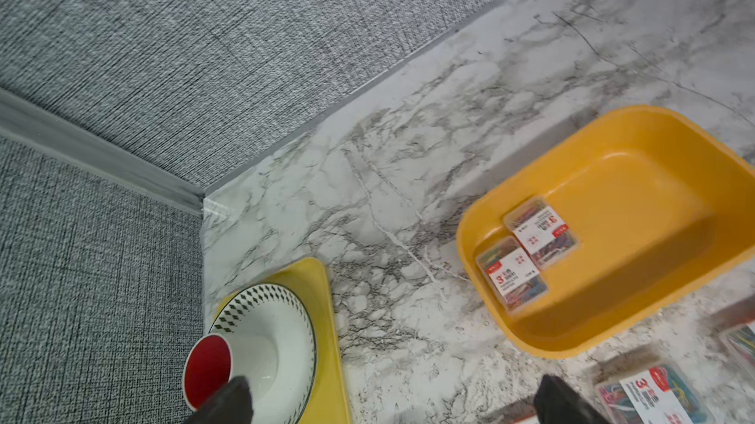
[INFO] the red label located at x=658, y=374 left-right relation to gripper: right
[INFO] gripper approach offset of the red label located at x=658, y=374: 12 centimetres
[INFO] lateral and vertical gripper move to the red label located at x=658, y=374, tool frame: 23 centimetres to the right, then 15 centimetres down
